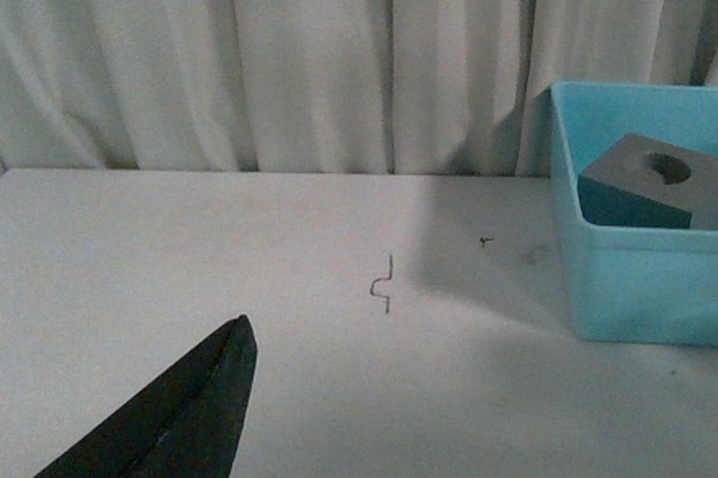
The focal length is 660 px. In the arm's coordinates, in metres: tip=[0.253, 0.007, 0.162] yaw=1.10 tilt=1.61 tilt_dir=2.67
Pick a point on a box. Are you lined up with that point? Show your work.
Box: at (710, 277)
Going straight down, the gripper lands: below the picture
Error right in the picture ~ 0.169 m
Error up in the picture ~ 0.264 m
Picture right, in the arm's axes = (cos(yaw), sin(yaw)) = (cos(1.10), sin(1.10)) = (0.454, 0.891)
Picture up, in the arm's axes = (-sin(yaw), cos(yaw)) = (-0.891, 0.454)
Move = error right * picture right + error up * picture up = 0.169 * (0.454, 0.891) + 0.264 * (-0.891, 0.454) = (-0.158, 0.270) m
New position = tip + move = (0.253, 0.007) + (-0.158, 0.270) = (0.095, 0.277) m
Distance to move = sqrt((-0.158)**2 + 0.270**2) = 0.313 m
Lined up (within 0.02 m)? 0.313 >= 0.02, so no
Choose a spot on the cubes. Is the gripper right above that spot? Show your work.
Cubes: at (653, 187)
Going straight down, the gripper lands: below the picture
Error right in the picture ~ 0.148 m
Error up in the picture ~ 0.342 m
Picture right, in the arm's axes = (cos(yaw), sin(yaw)) = (cos(1.10), sin(1.10)) = (0.454, 0.891)
Picture up, in the arm's axes = (-sin(yaw), cos(yaw)) = (-0.891, 0.454)
Move = error right * picture right + error up * picture up = 0.148 * (0.454, 0.891) + 0.342 * (-0.891, 0.454) = (-0.238, 0.287) m
New position = tip + move = (0.253, 0.007) + (-0.238, 0.287) = (0.015, 0.294) m
Distance to move = sqrt((-0.238)**2 + 0.287**2) = 0.373 m
Lined up (within 0.02 m)? 0.373 >= 0.02, so no
